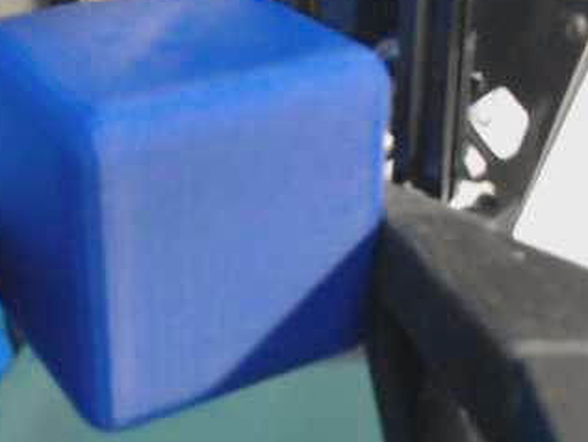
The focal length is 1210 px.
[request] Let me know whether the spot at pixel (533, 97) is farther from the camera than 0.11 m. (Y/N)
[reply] Y
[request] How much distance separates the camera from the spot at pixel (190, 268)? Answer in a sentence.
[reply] It's 0.128 m away.
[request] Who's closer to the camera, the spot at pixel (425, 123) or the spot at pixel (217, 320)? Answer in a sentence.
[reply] The spot at pixel (217, 320) is in front.
